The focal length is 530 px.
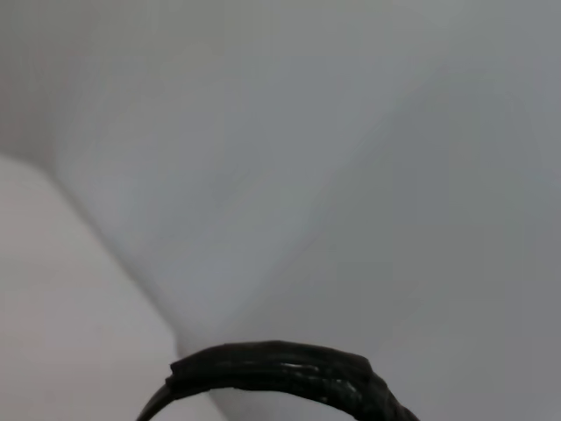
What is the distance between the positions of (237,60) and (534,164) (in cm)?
34.5

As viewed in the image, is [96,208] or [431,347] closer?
[431,347]

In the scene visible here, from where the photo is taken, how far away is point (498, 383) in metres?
0.41

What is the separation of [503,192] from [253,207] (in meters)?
0.25

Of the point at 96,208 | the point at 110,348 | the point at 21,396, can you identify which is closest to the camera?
the point at 21,396

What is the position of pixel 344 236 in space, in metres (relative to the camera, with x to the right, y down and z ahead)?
(0.054, 0.023, 0.502)

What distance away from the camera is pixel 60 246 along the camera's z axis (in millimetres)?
661

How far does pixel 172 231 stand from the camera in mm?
635

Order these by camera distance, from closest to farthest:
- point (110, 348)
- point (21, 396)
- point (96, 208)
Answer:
point (21, 396) → point (110, 348) → point (96, 208)

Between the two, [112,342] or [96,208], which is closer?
[112,342]

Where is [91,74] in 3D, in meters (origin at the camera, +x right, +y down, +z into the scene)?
(-0.282, -0.198, 0.773)

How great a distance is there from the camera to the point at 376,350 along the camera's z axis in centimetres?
46.7

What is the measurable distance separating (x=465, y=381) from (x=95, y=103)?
0.60 m

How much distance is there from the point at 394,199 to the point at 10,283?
0.38 m

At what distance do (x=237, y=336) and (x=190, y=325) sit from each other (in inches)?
2.66

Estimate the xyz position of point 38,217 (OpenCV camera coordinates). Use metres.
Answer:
(-0.326, 0.008, 0.703)

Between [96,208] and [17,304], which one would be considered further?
[96,208]

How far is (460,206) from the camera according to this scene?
443 millimetres

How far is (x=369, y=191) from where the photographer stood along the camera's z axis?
0.49 m

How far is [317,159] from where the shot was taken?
0.53m

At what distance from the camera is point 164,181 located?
65.6cm

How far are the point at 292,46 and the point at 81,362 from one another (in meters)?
0.38

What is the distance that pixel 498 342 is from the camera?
0.41 m
